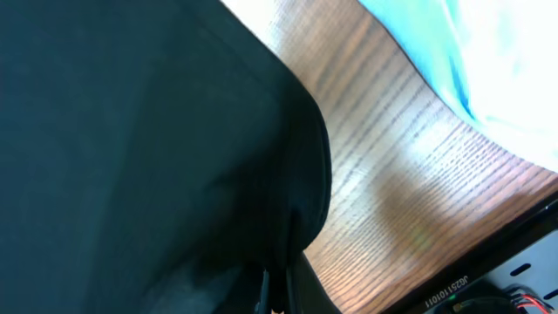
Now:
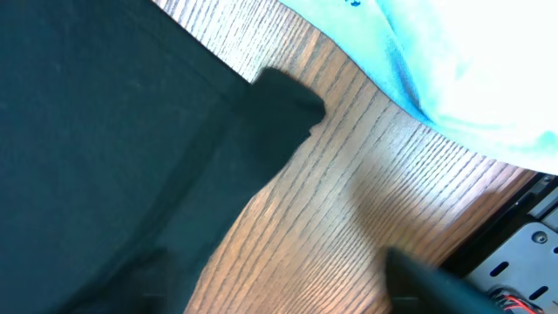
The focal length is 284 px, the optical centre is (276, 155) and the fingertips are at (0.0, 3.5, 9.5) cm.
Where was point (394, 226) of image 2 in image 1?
[418, 220]
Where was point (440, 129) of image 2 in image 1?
[483, 129]
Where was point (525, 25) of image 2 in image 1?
out of view
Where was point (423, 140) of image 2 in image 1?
[462, 139]
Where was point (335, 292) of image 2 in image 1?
[351, 277]
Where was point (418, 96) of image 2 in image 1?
[467, 94]
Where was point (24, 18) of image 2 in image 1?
out of view
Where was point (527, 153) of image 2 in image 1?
out of view
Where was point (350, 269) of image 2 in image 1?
[368, 257]
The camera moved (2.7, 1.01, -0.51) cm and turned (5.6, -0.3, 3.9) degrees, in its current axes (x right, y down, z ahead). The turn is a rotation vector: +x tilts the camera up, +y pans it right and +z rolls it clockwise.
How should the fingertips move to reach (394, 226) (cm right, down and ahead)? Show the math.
Match in image 1: (418, 220)
Lens distortion: small
Without the rotation = (418, 220) rotated by (-5.6, 0.3, -3.9) degrees = (429, 240)
Disparity in x = 429 - 394 = 35 px
Pixels from centre = 429 - 276 = 153 px
Depth = (focal length · move right - pixels from centre · move ahead) / disparity = (284 · 2.7 - 153 · (-0.51)) / 35 = (766.8 - (-78.03)) / 35 = 844.83 / 35 = 24.1 cm
Right of the camera = (x - centre x) · depth / focal length = (394 - 276) · 24.1 / 284 = 10.0 cm
Down from the camera = (y - centre y) · depth / focal length = (226 - 155) · 24.1 / 284 = 6.0 cm
From the fingertips = (right, down, depth) - fingertips = (10.0, 6.0, 24.1) - (0.0, 3.5, 9.5) = (10.0, 2.5, 14.6) cm
Between the fingers? no
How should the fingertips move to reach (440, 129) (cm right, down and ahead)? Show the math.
Match in image 1: (483, 129)
Lens distortion: small
Without the rotation = (483, 129) rotated by (-5.6, 0.3, -3.9) degrees = (483, 143)
Disparity in x = 483 - 440 = 43 px
Pixels from centre = 483 - 276 = 207 px
Depth = (focal length · move right - pixels from centre · move ahead) / disparity = (284 · 2.7 - 207 · (-0.51)) / 43 = (766.8 - (-105.57)) / 43 = 872.37 / 43 = 20.3 cm
Right of the camera ≈ 11.9 cm
Down from the camera ≈ -1.9 cm
From the fingertips = (right, down, depth) - fingertips = (11.9, -1.9, 20.3) - (0.0, 3.5, 9.5) = (11.9, -5.4, 10.8) cm
Between the fingers? no
